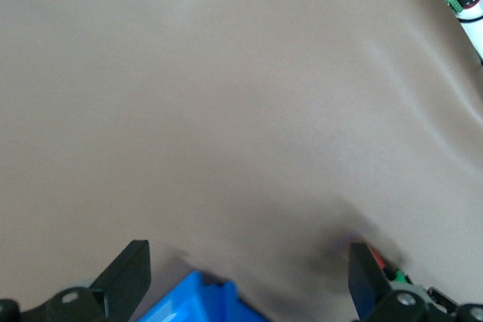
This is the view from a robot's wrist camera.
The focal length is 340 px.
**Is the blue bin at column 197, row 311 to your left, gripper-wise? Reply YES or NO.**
YES

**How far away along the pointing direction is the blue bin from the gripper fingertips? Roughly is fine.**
245 millimetres from the fingertips.

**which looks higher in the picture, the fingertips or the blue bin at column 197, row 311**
In the picture, the fingertips appear higher than the blue bin at column 197, row 311.

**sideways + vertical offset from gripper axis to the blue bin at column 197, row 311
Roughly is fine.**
It's 83 millimetres left and 182 millimetres down in the gripper's frame.

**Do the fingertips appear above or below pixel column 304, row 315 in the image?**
In the image, the fingertips are above pixel column 304, row 315.

